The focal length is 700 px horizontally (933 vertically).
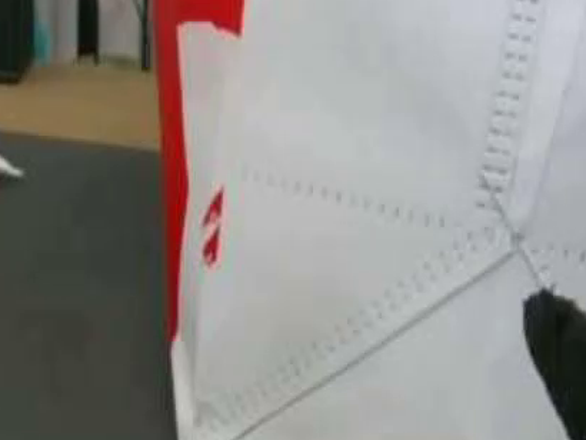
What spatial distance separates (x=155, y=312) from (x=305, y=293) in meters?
0.145

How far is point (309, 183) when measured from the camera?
24.9 centimetres

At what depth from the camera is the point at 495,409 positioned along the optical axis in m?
0.257

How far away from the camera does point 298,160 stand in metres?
0.249

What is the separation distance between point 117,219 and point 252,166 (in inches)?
9.42

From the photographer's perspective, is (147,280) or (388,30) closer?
(388,30)

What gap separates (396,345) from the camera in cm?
25.5

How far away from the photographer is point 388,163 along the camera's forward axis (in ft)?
0.798

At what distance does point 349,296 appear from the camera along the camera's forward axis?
254 mm

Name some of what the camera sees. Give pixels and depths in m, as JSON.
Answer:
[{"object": "takeout bag", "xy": [519, 122], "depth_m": 0.236}]

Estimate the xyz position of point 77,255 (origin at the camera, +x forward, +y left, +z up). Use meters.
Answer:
(0.419, 0.134, -0.016)

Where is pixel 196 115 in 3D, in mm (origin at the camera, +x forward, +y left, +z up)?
(266, 37, 30)

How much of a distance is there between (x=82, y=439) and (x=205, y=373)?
0.061 m

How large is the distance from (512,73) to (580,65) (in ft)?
0.063

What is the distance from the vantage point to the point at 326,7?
9.40 inches

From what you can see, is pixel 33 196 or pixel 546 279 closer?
pixel 546 279

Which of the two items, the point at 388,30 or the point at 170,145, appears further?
the point at 170,145

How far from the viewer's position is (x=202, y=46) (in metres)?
0.260
